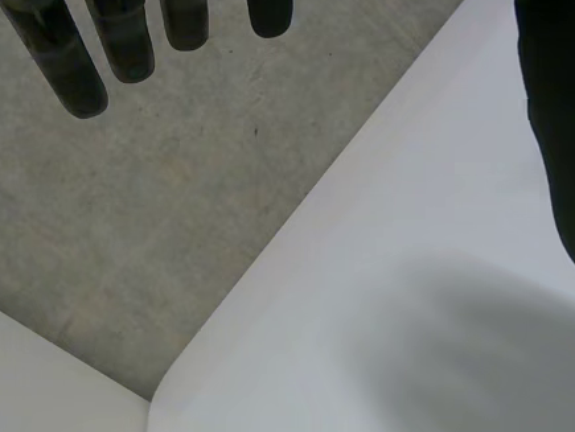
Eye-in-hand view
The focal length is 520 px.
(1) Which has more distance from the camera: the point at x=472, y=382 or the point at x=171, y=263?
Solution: The point at x=171, y=263
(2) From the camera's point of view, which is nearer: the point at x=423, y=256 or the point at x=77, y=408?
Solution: The point at x=423, y=256
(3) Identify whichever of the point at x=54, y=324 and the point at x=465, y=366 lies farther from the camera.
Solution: The point at x=54, y=324
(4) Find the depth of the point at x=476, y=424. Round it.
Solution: 22 cm
